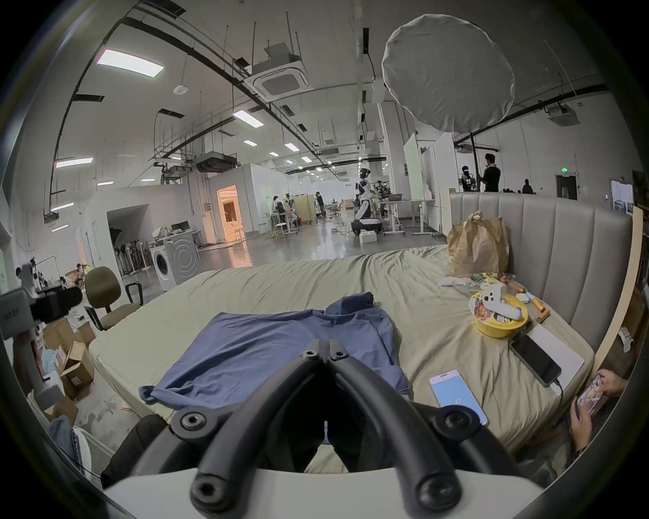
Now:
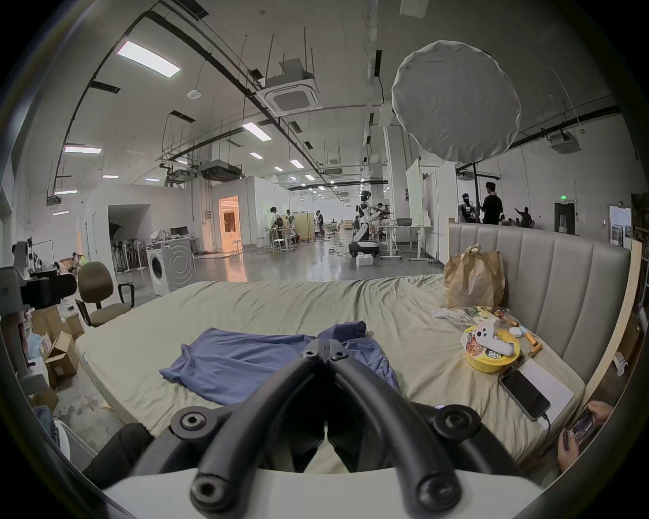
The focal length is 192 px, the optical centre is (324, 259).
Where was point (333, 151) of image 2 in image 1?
[328, 131]
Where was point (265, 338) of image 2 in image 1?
[274, 316]
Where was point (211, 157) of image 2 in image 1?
[204, 150]
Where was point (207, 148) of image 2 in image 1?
[199, 141]
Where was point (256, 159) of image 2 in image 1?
[250, 147]
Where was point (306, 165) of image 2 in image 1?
[302, 147]
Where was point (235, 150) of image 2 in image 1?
[228, 139]
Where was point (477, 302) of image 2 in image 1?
[483, 269]
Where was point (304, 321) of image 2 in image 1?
[312, 297]
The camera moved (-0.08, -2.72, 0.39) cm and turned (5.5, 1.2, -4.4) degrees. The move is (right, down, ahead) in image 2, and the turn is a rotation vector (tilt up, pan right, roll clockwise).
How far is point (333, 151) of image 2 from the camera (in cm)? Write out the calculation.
In image 1: (328, 131)
Lens distortion: too large to triangulate
Depth by eye ≈ 779.8 cm
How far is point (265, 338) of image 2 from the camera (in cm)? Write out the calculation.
In image 1: (274, 316)
Lens distortion: small
Without the rotation = (274, 316) rotated by (-5.5, -1.2, 4.4) degrees = (263, 333)
Parallax in y = 333 − 338 = -5 px, too small to triangulate
Depth by eye ≈ 60.6 cm
